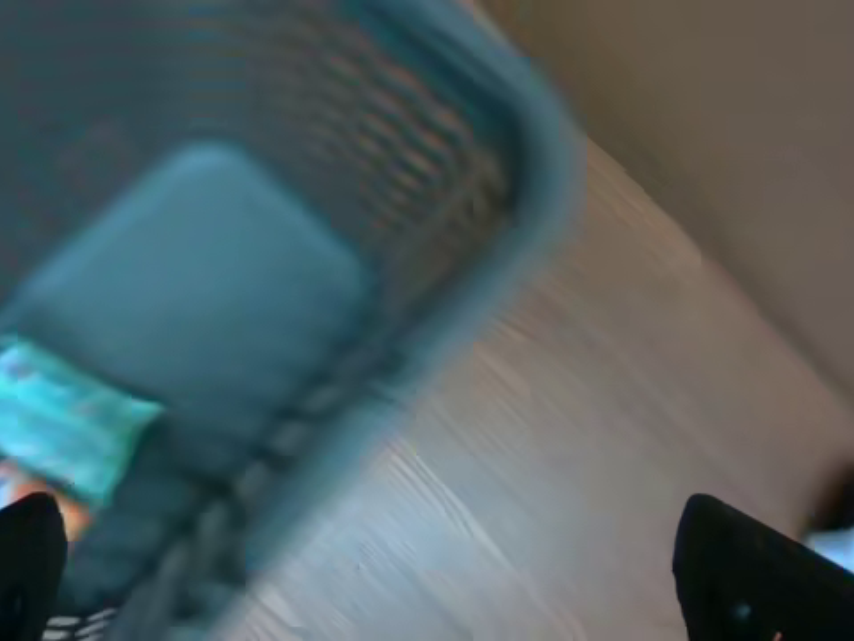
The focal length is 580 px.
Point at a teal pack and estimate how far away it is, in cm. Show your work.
Position in the image: (36, 410)
Opposite edges: (26, 467), (75, 369)
Apparent span = sqrt((75 - 26)**2 + (467 - 369)**2) = 110 px
True span ~ 7.8 cm
Depth = focal length * true span / apparent span = 580 * 7.8 / 110 = 41.1 cm
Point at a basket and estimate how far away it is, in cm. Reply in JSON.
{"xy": [226, 193], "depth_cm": 51.0}
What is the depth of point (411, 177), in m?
0.374
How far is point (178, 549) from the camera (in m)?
0.433
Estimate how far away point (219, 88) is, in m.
0.442
